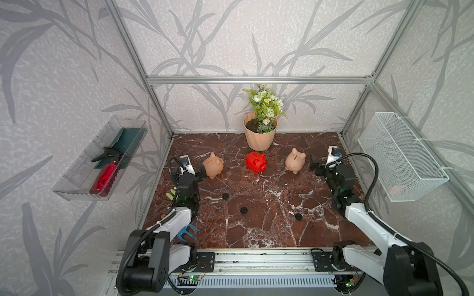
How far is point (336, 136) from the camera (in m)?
1.218
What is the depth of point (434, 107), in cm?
67.1
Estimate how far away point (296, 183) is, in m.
0.988
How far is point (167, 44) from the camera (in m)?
0.842
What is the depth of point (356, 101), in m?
1.087
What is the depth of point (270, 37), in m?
0.829
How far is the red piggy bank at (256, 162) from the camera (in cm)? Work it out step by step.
Physical size ≈ 11.1 cm
Endpoints: (245, 162), (266, 162)
Size in the image = 266 - 245 = 21 px
Focal length ≈ 180 px
Distance = focal length · physical size / size in the image = 180 · 11.1 / 21 = 95.1 cm
